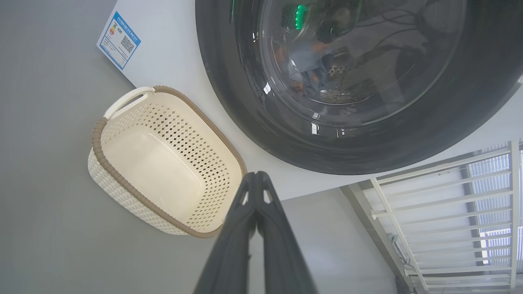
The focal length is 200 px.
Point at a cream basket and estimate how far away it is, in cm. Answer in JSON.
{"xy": [168, 165], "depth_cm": 47.8}
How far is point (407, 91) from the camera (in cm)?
30.6
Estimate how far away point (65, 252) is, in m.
0.28
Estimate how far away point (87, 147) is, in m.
0.36
